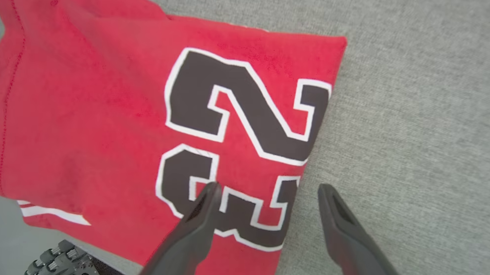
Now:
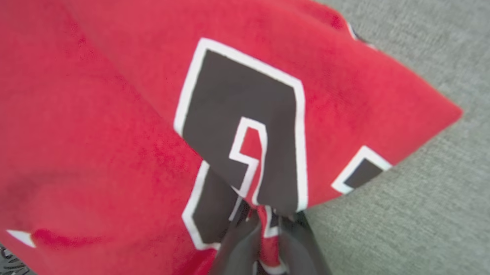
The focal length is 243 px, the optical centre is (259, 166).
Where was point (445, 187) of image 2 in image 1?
[352, 125]
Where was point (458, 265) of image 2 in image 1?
[372, 175]
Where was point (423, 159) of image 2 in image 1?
[335, 110]
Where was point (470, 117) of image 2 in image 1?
[359, 78]
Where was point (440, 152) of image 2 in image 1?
[345, 103]
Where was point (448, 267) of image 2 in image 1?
[366, 178]
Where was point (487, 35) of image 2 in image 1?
[360, 24]
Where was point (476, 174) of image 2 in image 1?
[370, 113]
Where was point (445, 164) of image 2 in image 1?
[349, 110]
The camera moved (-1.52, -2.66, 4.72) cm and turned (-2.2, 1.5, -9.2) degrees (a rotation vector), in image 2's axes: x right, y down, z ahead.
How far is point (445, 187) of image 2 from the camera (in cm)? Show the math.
Same point in image 1: (352, 125)
Lens distortion: small
Without the rotation = (352, 125) rotated by (2.2, -1.5, 9.2) degrees = (351, 131)
Shift in x = 351 − 445 = -94 px
Pixels from centre = 351 − 259 = 92 px
Depth = (focal length × move right − pixels from centre × move ahead) / shift = (243 × (-1.52) − 92 × 4.72) / (-94) = (-369.36 − 434.24) / (-94) = -803.6 / (-94) = 8.5 cm
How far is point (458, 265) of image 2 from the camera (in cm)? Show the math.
Same point in image 1: (372, 175)
Lens distortion: too large to triangulate
Estimated depth ≈ 8.5 cm
